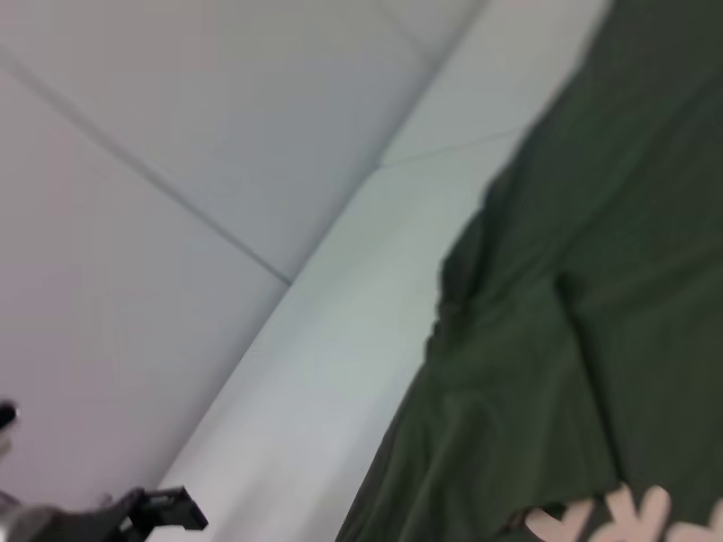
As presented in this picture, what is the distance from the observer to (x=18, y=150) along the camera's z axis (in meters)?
0.783

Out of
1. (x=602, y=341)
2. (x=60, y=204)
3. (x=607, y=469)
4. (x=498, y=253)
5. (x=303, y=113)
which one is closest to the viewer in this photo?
(x=607, y=469)

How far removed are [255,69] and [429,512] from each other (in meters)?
0.666

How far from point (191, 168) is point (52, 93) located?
176 mm

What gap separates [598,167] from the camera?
52.1 cm

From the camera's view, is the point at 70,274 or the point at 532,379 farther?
the point at 70,274

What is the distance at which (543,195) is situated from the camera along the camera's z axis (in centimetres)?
55.4

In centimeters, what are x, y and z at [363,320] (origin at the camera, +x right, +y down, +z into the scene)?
(-0.5, 4.7, 68.6)

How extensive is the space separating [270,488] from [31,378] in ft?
1.180

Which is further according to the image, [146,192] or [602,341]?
[146,192]

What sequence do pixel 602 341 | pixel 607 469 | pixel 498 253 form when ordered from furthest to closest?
pixel 498 253, pixel 602 341, pixel 607 469

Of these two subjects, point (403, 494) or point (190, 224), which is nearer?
point (403, 494)

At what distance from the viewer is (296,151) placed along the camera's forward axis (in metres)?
0.936

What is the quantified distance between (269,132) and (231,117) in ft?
0.177

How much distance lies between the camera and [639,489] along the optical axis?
332 millimetres

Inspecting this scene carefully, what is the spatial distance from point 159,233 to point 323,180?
0.234 meters

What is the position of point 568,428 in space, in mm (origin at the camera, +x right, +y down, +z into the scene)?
(111, 86, 380)

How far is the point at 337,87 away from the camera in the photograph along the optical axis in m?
0.954

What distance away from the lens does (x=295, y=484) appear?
1.956ft

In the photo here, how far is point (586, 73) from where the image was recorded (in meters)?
0.625

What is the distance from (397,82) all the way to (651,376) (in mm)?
717

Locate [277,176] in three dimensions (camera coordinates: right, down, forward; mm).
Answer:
(-123, -131, 927)

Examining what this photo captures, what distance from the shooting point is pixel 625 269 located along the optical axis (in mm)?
431
